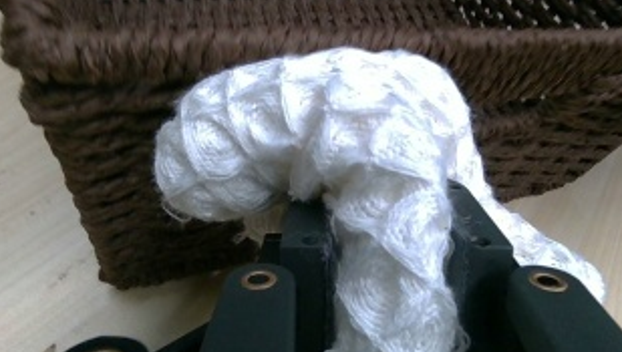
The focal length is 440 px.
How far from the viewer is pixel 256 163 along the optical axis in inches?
3.26

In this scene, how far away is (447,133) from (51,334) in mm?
168

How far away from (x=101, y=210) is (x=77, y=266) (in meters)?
0.069

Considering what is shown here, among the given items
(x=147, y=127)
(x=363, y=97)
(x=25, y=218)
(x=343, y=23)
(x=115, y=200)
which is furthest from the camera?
(x=343, y=23)

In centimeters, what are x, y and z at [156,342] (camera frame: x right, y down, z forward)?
(-6.1, 6.6, 17.4)

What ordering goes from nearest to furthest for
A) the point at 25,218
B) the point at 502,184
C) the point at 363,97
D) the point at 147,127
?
the point at 363,97 < the point at 147,127 < the point at 25,218 < the point at 502,184

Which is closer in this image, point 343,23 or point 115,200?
point 115,200

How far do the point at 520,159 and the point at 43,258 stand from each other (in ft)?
0.707

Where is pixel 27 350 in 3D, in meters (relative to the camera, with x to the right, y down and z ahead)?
(-0.104, 0.065, 0.166)

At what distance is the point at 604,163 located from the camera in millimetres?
277

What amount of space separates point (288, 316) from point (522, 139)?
163 millimetres

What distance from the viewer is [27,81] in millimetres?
92

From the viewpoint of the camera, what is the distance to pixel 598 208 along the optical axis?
0.255 metres

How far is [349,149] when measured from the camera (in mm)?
73

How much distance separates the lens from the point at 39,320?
17.2cm

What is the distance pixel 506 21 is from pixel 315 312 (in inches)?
11.01

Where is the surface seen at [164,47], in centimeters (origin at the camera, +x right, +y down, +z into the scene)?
(-2.9, -2.6, 9.0)

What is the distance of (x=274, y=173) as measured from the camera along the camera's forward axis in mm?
85

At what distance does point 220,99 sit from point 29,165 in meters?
0.171

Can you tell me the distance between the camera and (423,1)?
1.106 ft

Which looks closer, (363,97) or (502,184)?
(363,97)

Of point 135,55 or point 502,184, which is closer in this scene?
point 135,55

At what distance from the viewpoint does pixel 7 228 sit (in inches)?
7.48
